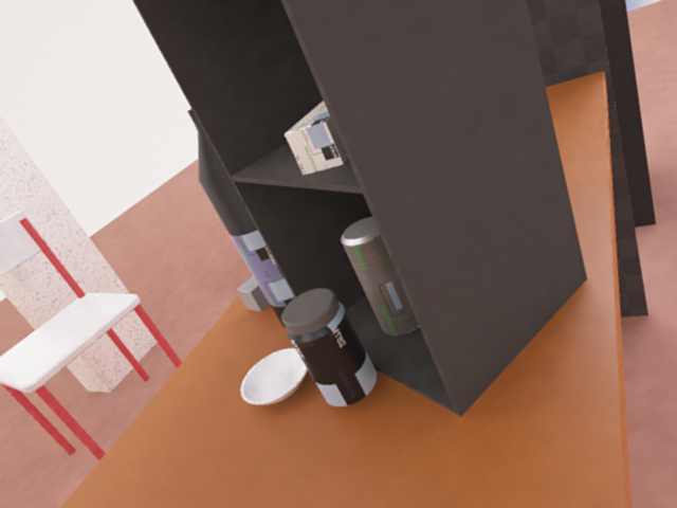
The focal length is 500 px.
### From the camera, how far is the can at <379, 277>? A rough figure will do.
529 mm.

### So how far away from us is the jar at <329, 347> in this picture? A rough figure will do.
476 mm.

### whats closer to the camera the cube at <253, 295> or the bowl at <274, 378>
The bowl.

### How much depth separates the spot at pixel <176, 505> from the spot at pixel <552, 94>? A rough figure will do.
567 mm.

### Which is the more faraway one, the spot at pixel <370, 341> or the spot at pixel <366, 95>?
The spot at pixel <370, 341>.

